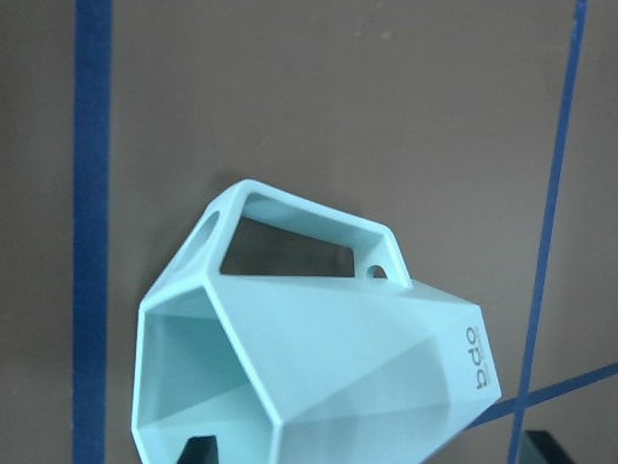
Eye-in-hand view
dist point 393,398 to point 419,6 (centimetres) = 16.3
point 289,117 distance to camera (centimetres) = 20.5
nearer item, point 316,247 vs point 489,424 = point 316,247
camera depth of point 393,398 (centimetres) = 14.9
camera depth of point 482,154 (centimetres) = 27.3
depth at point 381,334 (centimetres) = 15.8
